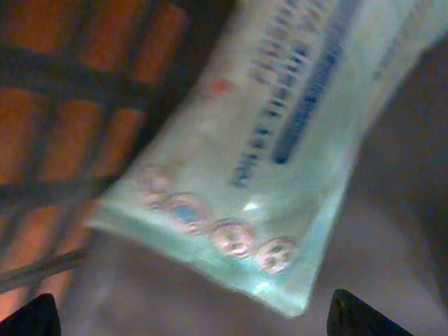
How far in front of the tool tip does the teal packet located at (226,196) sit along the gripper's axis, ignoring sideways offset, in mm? 22
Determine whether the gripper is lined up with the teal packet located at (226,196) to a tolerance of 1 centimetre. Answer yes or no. no
